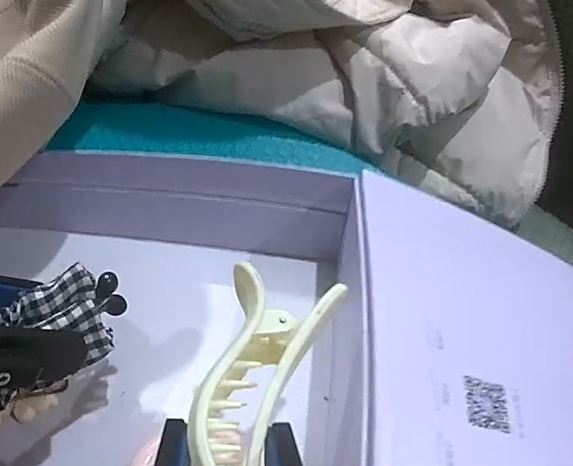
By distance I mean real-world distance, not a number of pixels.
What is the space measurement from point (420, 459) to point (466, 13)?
0.978ft

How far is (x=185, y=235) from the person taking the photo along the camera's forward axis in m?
0.247

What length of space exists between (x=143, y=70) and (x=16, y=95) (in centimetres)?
13.1

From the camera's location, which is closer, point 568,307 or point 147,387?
point 147,387

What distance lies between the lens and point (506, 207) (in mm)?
299

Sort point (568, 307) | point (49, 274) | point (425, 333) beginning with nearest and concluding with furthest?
point (425, 333), point (568, 307), point (49, 274)

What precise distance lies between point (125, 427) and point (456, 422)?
0.128 m

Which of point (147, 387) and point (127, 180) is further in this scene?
point (127, 180)

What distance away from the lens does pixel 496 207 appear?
299 mm

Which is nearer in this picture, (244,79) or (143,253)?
(143,253)

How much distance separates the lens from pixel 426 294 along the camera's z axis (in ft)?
0.549

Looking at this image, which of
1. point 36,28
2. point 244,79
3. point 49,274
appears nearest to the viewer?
point 36,28

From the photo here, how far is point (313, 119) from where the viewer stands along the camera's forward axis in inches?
10.83

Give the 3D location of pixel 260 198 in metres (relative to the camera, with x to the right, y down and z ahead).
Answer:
(-0.012, -0.017, 0.229)

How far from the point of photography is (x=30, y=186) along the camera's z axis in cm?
23.1

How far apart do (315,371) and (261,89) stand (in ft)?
0.548

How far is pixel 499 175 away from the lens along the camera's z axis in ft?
0.973

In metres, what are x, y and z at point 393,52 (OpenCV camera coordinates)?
(0.068, -0.113, 0.267)

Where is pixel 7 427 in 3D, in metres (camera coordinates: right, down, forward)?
(-0.119, 0.080, 0.157)

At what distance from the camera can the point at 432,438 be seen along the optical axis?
12.2cm

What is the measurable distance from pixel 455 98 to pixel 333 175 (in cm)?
11.4

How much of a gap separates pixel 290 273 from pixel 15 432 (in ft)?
0.511

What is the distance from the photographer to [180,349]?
0.199 m
